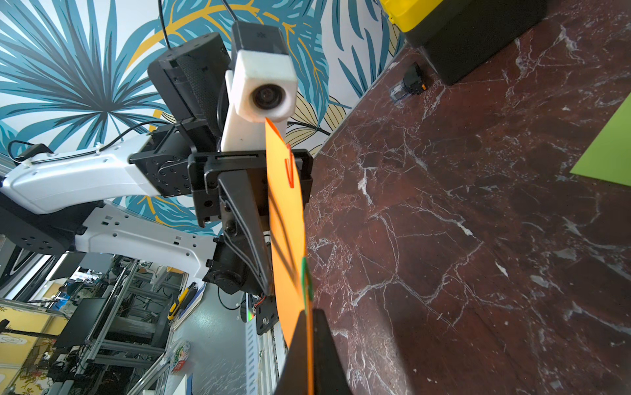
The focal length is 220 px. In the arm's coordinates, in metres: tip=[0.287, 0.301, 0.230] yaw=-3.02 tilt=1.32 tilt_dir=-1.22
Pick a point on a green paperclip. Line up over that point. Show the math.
Green paperclip: at (307, 280)
Spot straight below the gripper: (465, 379)
Gap right in the picture: about 0.013 m (measured in the arm's xy plane; from this camera angle, the point appears left of the landing spot)
Gap up in the picture: about 0.007 m
Picture right, in the arm's axes = (cos(yaw), sin(yaw)) = (cos(-3.02), sin(-3.02)) = (-0.993, -0.121)
Picture up, in the arm's axes = (-sin(yaw), cos(yaw)) = (0.121, -0.993)
Move = gap right * picture right + gap up * picture up = 0.013 * (-0.993, -0.121) + 0.007 * (0.121, -0.993) = (-0.012, -0.009) m
New position = tip + move = (0.287, 0.301) + (-0.012, -0.009) = (0.275, 0.292) m
Length of the move = sqrt((-0.012)^2 + (-0.009)^2) = 0.015 m
Lined up before moving (within 0.02 m)? 0.015 < 0.02, so yes
